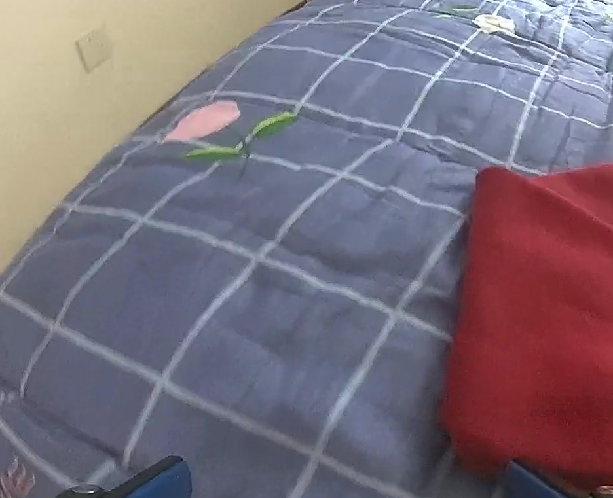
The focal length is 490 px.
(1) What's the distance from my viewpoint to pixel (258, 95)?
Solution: Approximately 12.5 inches
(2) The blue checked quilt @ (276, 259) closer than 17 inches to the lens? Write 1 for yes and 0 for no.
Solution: 1
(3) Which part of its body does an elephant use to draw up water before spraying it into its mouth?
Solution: An elephant uses its trunk to draw up water.
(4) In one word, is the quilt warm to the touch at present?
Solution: Unknown
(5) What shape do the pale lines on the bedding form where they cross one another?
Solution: Roughly square or diamond-like checks
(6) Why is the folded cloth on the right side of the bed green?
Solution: The folded cloth on the right is red rather than green.
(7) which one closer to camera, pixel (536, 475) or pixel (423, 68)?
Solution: Pixel (536, 475)
